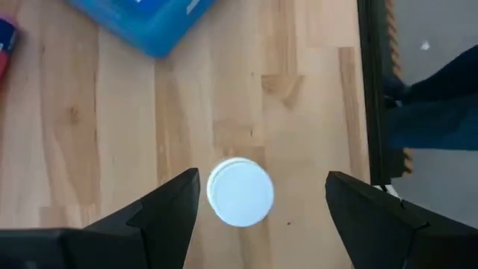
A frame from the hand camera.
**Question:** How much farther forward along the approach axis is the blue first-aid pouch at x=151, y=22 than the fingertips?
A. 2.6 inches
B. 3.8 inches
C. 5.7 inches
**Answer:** B. 3.8 inches

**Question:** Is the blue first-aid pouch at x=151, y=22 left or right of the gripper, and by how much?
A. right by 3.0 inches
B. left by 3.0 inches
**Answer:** B. left by 3.0 inches

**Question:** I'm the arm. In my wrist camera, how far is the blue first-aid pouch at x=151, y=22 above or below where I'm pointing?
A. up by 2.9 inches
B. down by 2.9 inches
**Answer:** A. up by 2.9 inches

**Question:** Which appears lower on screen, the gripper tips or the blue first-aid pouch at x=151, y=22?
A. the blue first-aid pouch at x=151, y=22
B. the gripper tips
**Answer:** B. the gripper tips

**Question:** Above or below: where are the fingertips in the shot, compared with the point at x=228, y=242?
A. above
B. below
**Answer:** A. above

